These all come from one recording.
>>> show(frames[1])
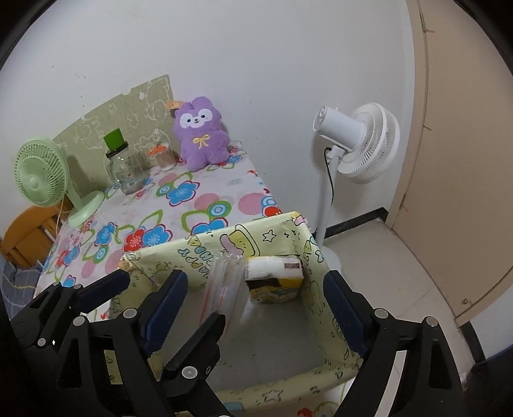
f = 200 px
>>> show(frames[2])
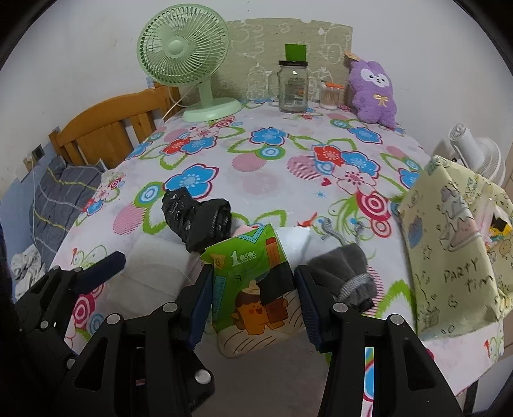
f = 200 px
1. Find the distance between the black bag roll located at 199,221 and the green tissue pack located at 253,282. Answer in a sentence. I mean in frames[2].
The distance from the black bag roll located at 199,221 to the green tissue pack located at 253,282 is 8.6 centimeters.
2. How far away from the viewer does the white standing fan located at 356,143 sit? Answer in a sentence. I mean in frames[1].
Looking through the camera, the white standing fan located at 356,143 is about 52.1 centimeters away.
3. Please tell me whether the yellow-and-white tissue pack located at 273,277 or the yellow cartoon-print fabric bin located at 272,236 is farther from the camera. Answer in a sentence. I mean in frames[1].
Measured from the camera, the farther of the yellow-and-white tissue pack located at 273,277 and the yellow cartoon-print fabric bin located at 272,236 is the yellow cartoon-print fabric bin.
